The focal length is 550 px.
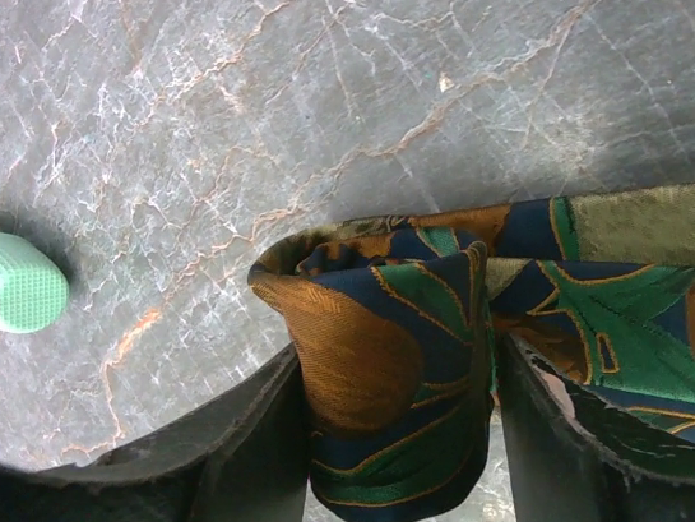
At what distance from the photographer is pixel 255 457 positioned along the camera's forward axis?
0.09 m

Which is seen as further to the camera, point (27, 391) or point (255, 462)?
point (27, 391)

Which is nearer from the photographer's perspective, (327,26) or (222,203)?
(327,26)

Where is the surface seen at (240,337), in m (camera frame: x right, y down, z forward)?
(-0.043, 0.032, 0.234)

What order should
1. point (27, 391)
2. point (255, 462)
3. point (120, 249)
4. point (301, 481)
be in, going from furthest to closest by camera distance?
point (27, 391)
point (120, 249)
point (301, 481)
point (255, 462)

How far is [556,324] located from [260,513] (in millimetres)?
82

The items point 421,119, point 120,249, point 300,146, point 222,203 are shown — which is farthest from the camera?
point 120,249

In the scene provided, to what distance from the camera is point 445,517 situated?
192 mm

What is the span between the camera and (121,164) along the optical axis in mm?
249

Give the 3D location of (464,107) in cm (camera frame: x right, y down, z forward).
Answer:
(3.2, -4.1, 14.6)

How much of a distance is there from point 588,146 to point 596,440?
0.262 ft

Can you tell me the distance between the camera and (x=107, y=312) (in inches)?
11.59

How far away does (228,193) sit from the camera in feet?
0.70

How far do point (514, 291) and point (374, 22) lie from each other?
0.276 feet

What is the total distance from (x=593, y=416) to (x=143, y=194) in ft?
0.69

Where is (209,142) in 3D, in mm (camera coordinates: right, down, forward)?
(-50, -43, 211)

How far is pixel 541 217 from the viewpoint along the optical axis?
0.13 metres

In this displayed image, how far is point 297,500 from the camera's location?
11.9 cm

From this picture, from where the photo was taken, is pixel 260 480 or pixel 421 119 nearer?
pixel 260 480

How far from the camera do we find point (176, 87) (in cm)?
21.4

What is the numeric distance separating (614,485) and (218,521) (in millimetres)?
50

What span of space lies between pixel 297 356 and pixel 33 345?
30.1cm

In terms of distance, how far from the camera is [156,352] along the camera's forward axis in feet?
0.91
